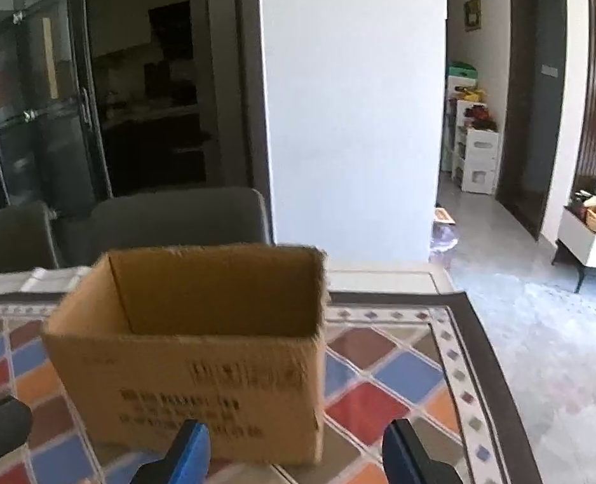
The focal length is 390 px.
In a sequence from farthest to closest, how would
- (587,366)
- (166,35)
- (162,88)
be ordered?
1. (162,88)
2. (166,35)
3. (587,366)

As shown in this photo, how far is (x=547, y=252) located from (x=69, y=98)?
2842mm

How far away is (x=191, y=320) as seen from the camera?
418 millimetres

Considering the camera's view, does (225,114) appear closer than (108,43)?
Yes

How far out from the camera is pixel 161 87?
318.5cm

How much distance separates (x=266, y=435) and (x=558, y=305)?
203.9 cm

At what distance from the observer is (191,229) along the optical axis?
0.706m

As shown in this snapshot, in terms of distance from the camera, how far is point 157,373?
0.265 m

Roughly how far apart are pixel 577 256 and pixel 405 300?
6.288ft

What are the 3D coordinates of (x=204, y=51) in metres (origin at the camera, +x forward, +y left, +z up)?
(1.428, 0.364, 0.787)

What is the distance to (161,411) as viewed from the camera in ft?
0.935

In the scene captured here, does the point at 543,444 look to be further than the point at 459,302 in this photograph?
Yes

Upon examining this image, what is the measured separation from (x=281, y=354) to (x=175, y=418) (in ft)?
0.398

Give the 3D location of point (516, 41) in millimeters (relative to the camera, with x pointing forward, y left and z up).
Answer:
(2603, -1766, 1777)

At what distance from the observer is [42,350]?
0.471 meters

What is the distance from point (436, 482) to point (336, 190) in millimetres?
1346

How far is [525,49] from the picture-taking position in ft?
8.576

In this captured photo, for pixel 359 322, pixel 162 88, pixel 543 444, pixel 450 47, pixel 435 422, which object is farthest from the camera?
pixel 450 47

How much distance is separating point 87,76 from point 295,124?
883 mm

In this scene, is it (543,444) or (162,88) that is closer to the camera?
(543,444)

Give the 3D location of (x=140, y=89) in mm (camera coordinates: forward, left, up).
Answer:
(3199, 1403, 1449)

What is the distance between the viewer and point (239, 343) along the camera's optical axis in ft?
0.808

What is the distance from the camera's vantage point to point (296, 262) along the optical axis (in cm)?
38.0
